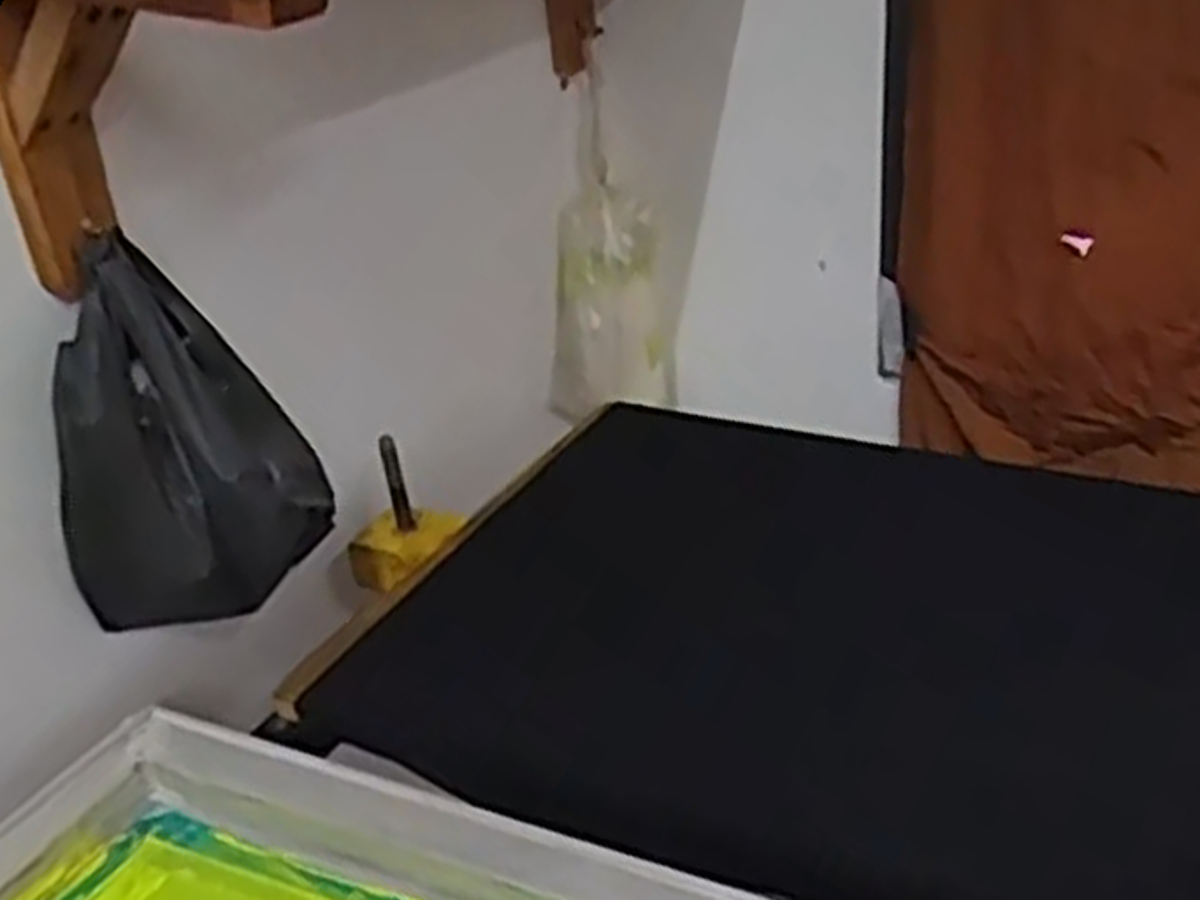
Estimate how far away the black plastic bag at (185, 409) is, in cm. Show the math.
Endpoints: (117, 227), (117, 631)
True size ~ 24.6 cm
Apparent size = 631 - 227 = 404 px
Focal length ~ 1300 px
Distance from the camera = focal length * true size / apparent size = 1300 * 24.6 / 404 = 79.2 cm
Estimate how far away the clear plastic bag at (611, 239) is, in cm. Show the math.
Endpoints: (589, 59), (587, 414)
True size ~ 33.5 cm
Apparent size = sqrt((589 - 587)**2 + (414 - 59)**2) = 355 px
Distance from the camera = focal length * true size / apparent size = 1300 * 33.5 / 355 = 122.7 cm
